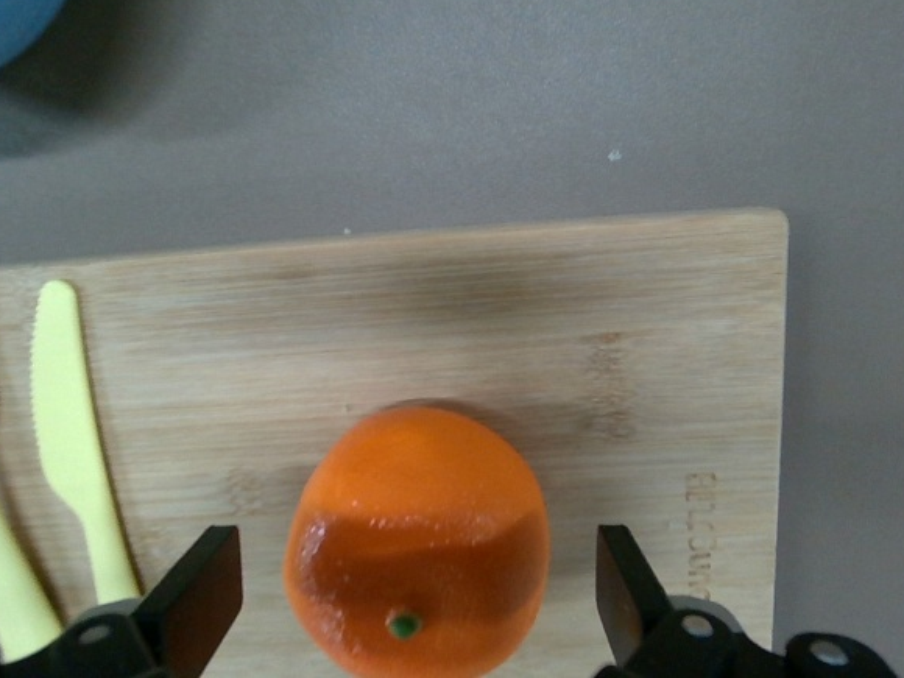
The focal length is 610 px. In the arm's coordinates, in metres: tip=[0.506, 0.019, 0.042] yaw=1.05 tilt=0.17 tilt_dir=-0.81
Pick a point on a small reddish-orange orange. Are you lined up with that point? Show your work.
Small reddish-orange orange: at (420, 538)
Going straight down, the gripper lands at: (420, 539)
Error right in the image ≈ 0.002 m
Error up in the image ≈ 0.009 m
Image right, in the arm's axes = (cos(yaw), sin(yaw)) = (cos(1.05), sin(1.05)) = (0.498, 0.867)
Image up, in the arm's axes = (-sin(yaw), cos(yaw)) = (-0.867, 0.498)
Move = error right · image right + error up · image up = 0.002 · (0.498, 0.867) + 0.009 · (-0.867, 0.498) = (-0.007, 0.006) m
Target = tip + move = (0.506, 0.019) + (-0.007, 0.006) = (0.499, 0.025) m
Length of the move = √((-0.007)² + 0.006²) = 0.009 m
Lined up (within 0.02 m)? 0.009 < 0.02, so yes
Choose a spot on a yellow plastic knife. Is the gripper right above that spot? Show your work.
Yellow plastic knife: at (77, 437)
Going straight down, the gripper lands at: (420, 539)
Error right in the image ≈ -0.117 m
Error up in the image ≈ 0.015 m
Image right, in the arm's axes = (cos(yaw), sin(yaw)) = (cos(1.05), sin(1.05)) = (0.498, 0.867)
Image up, in the arm's axes = (-sin(yaw), cos(yaw)) = (-0.867, 0.498)
Move = error right · image right + error up · image up = -0.117 · (0.498, 0.867) + 0.015 · (-0.867, 0.498) = (-0.071, -0.094) m
Target = tip + move = (0.506, 0.019) + (-0.071, -0.094) = (0.435, -0.075) m
Length of the move = √((-0.071)² + (-0.094)²) = 0.118 m
Lined up (within 0.02 m)? 0.118 ≥ 0.02, so no
